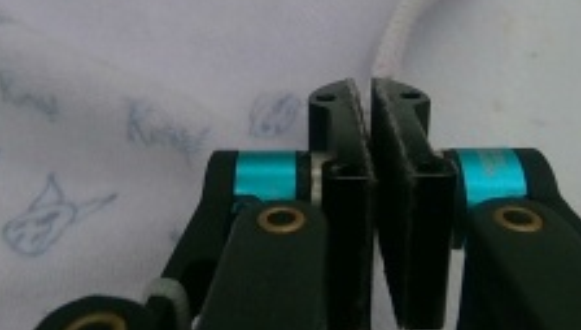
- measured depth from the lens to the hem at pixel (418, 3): 0.170 m.
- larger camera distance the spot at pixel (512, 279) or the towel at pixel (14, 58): The towel at pixel (14, 58).
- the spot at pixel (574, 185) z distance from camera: 0.141 m.
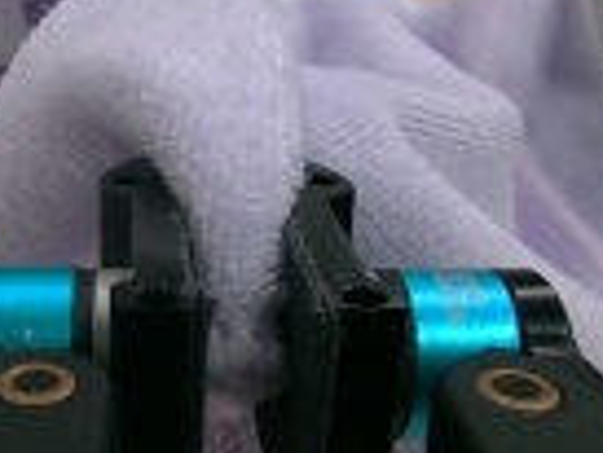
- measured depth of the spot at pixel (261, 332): 0.091 m.
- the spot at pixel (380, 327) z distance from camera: 0.080 m.
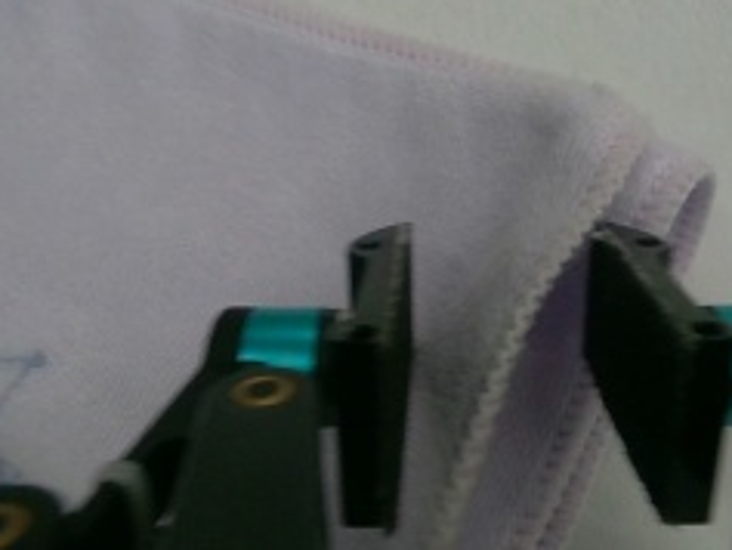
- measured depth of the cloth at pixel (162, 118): 0.158 m.
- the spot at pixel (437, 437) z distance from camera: 0.100 m.
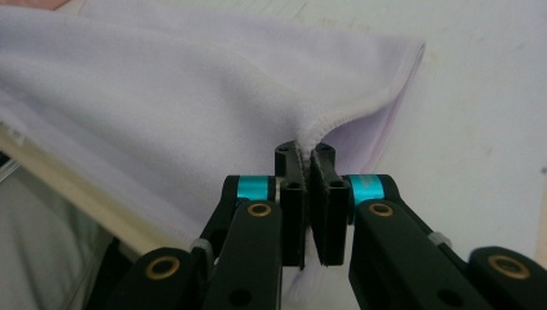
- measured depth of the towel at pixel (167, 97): 0.191 m.
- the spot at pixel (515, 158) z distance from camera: 0.148 m.
